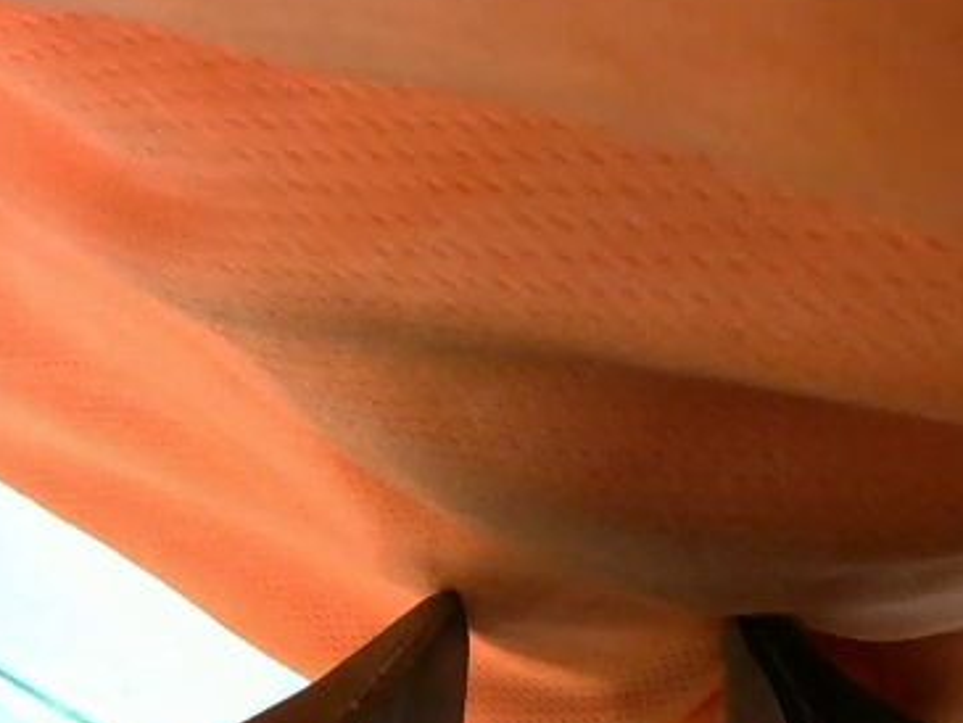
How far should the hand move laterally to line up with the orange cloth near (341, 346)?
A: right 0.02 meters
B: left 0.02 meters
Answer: B
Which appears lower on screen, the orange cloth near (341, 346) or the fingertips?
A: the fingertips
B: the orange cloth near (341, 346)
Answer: A
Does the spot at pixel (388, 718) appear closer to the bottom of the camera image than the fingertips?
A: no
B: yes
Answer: B
